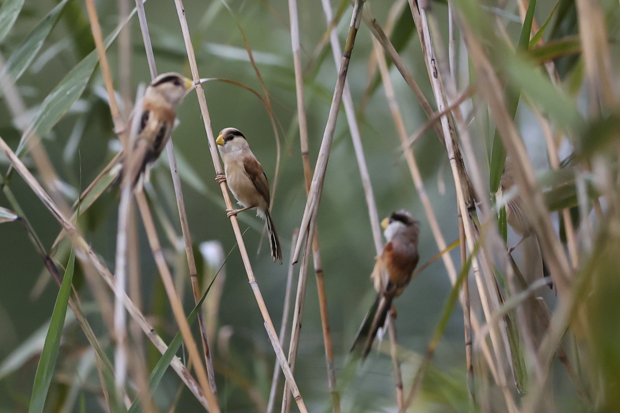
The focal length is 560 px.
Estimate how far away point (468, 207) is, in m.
0.545
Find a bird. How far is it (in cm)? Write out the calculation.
Pixel: (390, 273)
Endpoints: (363, 358), (409, 213)
Apparent size = √((409 − 363)² + (358 − 213)²) = 152 px
True size ≈ 16.7 cm
Depth = focal length × true size ÷ apparent size = 560 × 16.7 ÷ 152 = 61.5 cm
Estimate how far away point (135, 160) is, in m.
0.468
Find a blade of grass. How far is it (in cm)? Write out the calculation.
Pixel: (65, 94)
Endpoints: (17, 153), (134, 9)
Apparent size = √((134 − 17)² + (153 − 9)²) = 186 px
True size ≈ 19.2 cm
Depth = focal length × true size ÷ apparent size = 560 × 19.2 ÷ 186 = 57.8 cm
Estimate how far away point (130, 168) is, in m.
0.468
